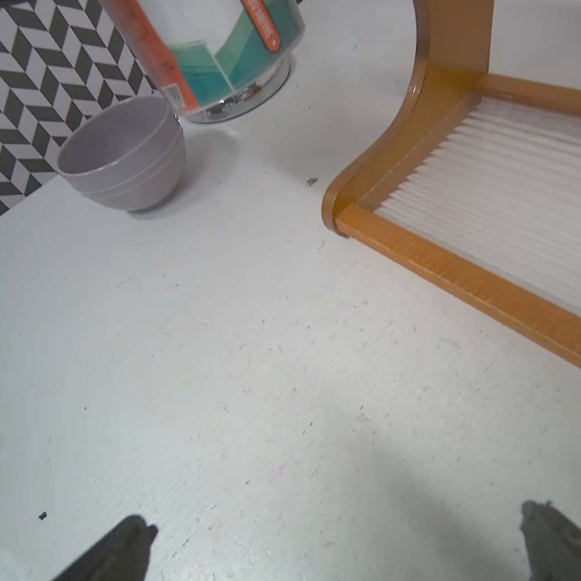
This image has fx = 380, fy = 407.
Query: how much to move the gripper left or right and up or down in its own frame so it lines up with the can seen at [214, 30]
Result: It's 49 mm to the left and 117 mm up in the gripper's frame.
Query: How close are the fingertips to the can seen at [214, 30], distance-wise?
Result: I estimate 196 mm.
